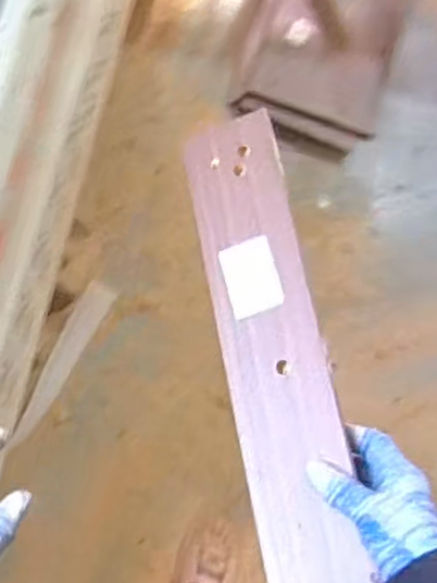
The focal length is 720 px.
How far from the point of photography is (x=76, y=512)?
52.51 inches

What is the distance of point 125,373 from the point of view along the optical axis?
145.4 cm

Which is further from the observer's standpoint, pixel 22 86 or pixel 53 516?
pixel 53 516

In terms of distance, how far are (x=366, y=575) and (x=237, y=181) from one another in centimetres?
33.8

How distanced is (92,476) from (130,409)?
0.509 ft

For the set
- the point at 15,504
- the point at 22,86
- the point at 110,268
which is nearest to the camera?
the point at 15,504

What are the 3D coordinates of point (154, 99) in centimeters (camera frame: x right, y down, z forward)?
(-15.2, -44.4, 171.4)

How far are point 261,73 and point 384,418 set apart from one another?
80.2 centimetres

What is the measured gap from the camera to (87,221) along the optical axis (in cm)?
157.7

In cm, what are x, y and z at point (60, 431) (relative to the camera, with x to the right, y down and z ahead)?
(-30.8, 27.2, 135.9)

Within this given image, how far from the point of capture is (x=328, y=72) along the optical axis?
1670 mm

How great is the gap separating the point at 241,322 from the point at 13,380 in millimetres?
592

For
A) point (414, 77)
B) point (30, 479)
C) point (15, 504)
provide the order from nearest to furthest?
1. point (15, 504)
2. point (30, 479)
3. point (414, 77)

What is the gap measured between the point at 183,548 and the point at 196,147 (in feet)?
3.107

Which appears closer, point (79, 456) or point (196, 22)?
point (79, 456)

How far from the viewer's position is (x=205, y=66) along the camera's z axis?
5.778 feet

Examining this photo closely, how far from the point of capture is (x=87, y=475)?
136.4 cm

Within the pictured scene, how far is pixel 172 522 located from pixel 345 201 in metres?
0.808

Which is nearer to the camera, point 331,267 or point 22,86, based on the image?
point 22,86

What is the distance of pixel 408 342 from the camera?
5.096ft

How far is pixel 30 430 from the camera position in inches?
52.31

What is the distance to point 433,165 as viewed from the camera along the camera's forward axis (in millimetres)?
1742

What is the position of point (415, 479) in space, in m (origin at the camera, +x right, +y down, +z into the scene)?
(0.143, 0.138, 0.531)
